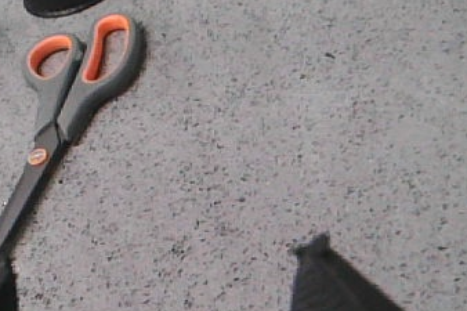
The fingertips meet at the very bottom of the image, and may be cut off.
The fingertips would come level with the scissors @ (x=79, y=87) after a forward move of 10.7in.
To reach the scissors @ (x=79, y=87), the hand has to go left.
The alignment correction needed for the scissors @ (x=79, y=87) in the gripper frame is 1.7in to the left and 2.0in down.
